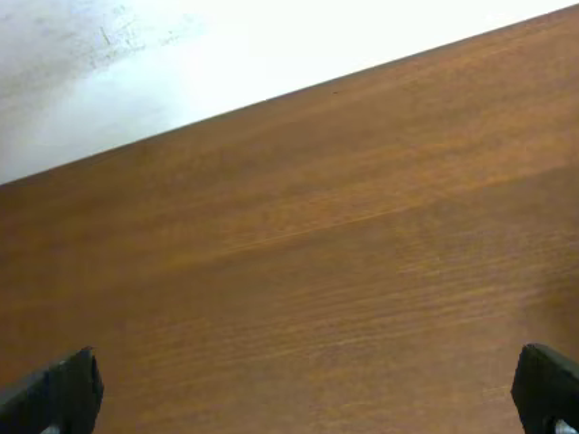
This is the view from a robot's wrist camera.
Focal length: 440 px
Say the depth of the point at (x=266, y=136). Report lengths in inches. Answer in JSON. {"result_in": 17.6}
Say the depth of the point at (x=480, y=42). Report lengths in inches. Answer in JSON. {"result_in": 16.3}
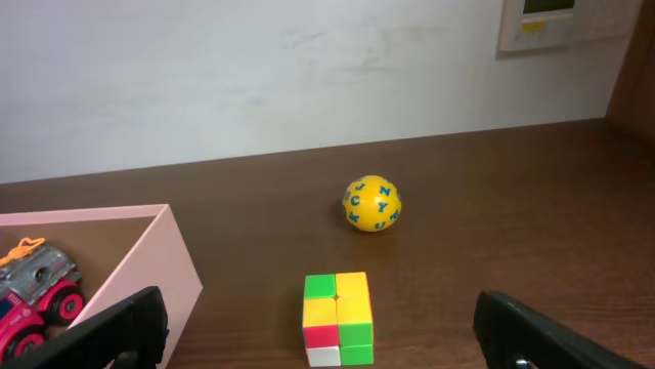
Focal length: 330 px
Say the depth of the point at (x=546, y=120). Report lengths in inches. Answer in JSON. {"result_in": 24.7}
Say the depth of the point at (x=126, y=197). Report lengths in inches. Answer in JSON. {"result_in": 20.9}
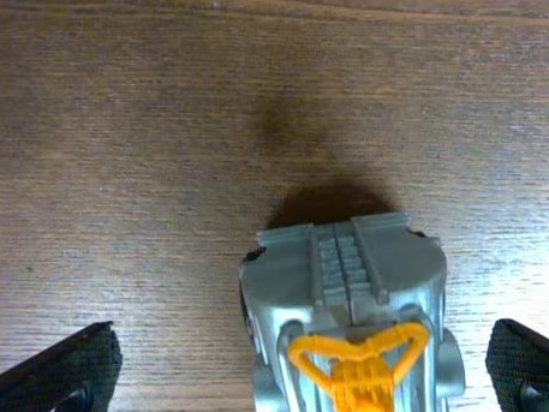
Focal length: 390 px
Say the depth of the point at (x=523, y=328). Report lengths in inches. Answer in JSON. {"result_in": 3.2}
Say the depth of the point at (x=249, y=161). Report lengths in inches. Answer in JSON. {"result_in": 5.5}
